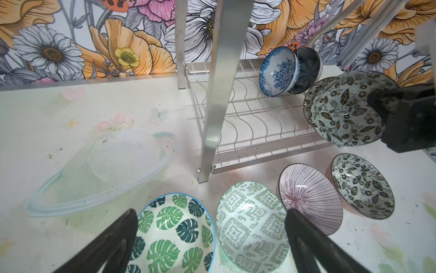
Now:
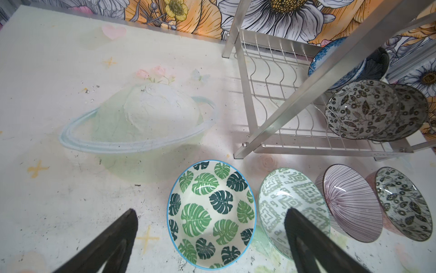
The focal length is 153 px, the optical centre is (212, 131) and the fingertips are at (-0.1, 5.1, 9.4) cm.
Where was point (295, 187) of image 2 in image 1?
[257, 196]
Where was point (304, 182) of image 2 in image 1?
[262, 191]
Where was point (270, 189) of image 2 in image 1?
[235, 205]
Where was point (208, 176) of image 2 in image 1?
[171, 209]
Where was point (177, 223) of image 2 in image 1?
[140, 266]
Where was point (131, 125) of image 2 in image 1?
[95, 177]
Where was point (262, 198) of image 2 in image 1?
[228, 216]
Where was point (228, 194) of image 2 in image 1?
[193, 221]
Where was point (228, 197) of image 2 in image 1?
[194, 224]
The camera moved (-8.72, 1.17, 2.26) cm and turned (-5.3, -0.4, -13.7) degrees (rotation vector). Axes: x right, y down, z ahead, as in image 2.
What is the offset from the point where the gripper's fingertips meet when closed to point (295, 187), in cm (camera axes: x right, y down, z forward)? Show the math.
Match in image 1: (257, 196)
Lens distortion: small
With the camera's turn undone = (257, 196) rotated by (5.3, 0.4, 13.7) degrees = (242, 189)
Shift in x = 242 - 295 = -53 px
Pixels from centre = 242 - 212 = 30 px
Depth = (focal length * move right - pixels from centre * move ahead) / shift = (153 * (-8.72) - 30 * 2.26) / (-53) = (-1334.16 - 67.8) / (-53) = -1401.96 / (-53) = 26.5 cm
Right of the camera ~ 14.5 cm
Down from the camera ~ 9.0 cm
Offset = (right, down, depth) - fingertips = (14.5, 9.0, 26.5) - (-0.1, 5.1, 9.4) = (14.6, 3.9, 17.1) cm
Is that point where the fingertips would close? no
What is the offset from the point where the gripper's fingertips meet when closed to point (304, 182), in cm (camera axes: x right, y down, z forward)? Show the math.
Match in image 1: (262, 191)
Lens distortion: small
With the camera's turn undone = (262, 191) rotated by (5.3, 0.4, 13.7) degrees = (248, 185)
Shift in x = 248 - 304 = -56 px
Pixels from centre = 248 - 212 = 36 px
Depth = (focal length * move right - pixels from centre * move ahead) / shift = (153 * (-8.72) - 36 * 2.26) / (-56) = (-1334.16 - 81.36) / (-56) = -1415.52 / (-56) = 25.3 cm
Right of the camera ~ 15.4 cm
Down from the camera ~ 7.9 cm
Offset = (right, down, depth) - fingertips = (15.4, 7.9, 25.3) - (-0.1, 5.1, 9.4) = (15.5, 2.8, 15.9) cm
Is that point where the fingertips would close? no
